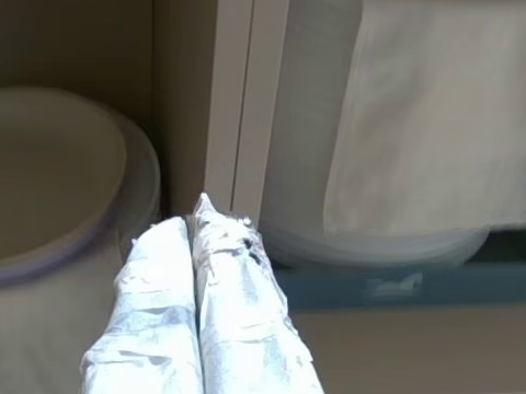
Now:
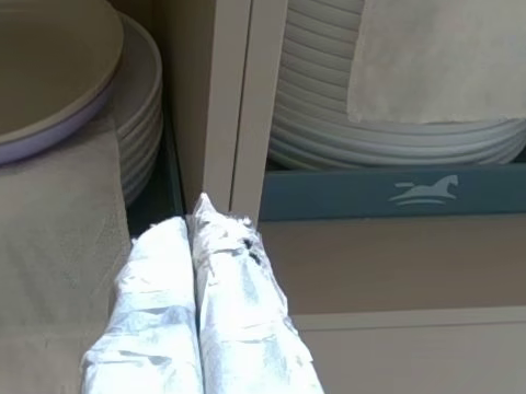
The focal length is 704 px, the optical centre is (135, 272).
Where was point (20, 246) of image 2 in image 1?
[36, 348]
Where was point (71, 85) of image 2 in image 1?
[80, 199]
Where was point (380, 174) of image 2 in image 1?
[353, 274]
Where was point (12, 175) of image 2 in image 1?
[30, 288]
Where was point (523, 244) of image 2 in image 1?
[481, 333]
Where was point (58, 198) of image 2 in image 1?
[70, 307]
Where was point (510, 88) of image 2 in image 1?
[465, 204]
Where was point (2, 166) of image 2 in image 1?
[21, 280]
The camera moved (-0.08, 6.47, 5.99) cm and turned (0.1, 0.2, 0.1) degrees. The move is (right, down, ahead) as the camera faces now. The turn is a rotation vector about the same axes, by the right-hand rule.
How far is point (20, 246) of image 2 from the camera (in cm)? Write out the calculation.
In image 1: (36, 348)
Lens distortion: small
Corrected for the turn = (36, 348) rotated by (-0.1, -0.2, -0.1) degrees = (34, 349)
Shift in y = 349 - 246 = 103 px
Pixels from centre = 349 - 272 = 77 px
Depth = (focal length * move down - pixels from centre * move ahead) / shift = (704 * 6.47 - 77 * 5.99) / 103 = (4554.88 - 461.23) / 103 = 4093.65 / 103 = 39.7 cm
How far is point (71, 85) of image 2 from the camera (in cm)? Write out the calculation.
In image 1: (80, 199)
Lens distortion: small
Corrected for the turn = (80, 199) rotated by (-0.1, -0.2, -0.1) degrees = (77, 200)
Shift in y = 200 - 85 = 115 px
Pixels from centre = 200 - 272 = -72 px
Depth = (focal length * move down - pixels from centre * move ahead) / shift = (704 * 6.47 - (-72) * 5.99) / 115 = (4554.88 - (-431.28)) / 115 = 4986.16 / 115 = 43.4 cm
